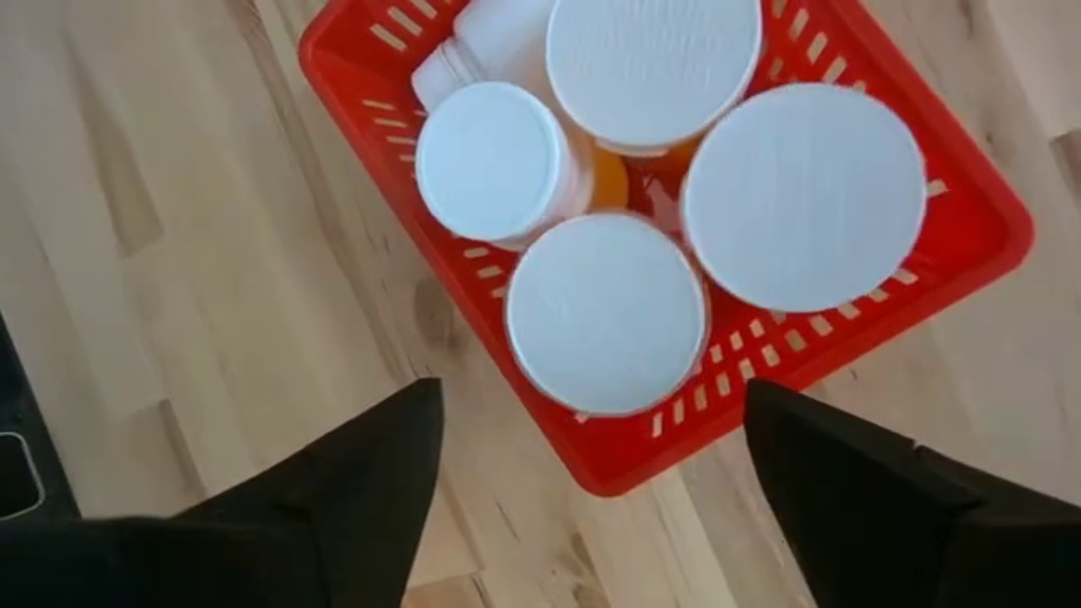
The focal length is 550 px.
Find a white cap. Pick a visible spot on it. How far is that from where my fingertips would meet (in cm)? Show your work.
Where the fingertips would meet: pixel (602, 399), depth ~ 10.9 cm
White cap: pixel (804, 191), depth ~ 10.8 cm
Ahead = object depth - fingertip depth = 10.8 - 10.9 = -0.1 cm
Right of the fingertips ~ 4.0 cm
Down from the fingertips ~ -4.1 cm
Straight-line distance = sqrt(ahead**2 + right**2 + down**2) = sqrt((-0.1)**2 + 4.0**2 + (-4.1)**2) = 5.7 cm
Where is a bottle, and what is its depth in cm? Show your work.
Position in the image: (651, 61)
Edge pixels: (549, 79), (750, 79)
Size in pixels = 750 - 549 = 201 px
True size ~ 4.2 cm
Depth = focal length * true size / size in pixels = 550 * 4.2 / 201 = 11.5 cm
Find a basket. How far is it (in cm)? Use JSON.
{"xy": [369, 41], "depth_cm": 16.0}
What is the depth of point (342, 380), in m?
0.233
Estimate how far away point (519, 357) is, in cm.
13.1
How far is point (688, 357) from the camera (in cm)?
11.9
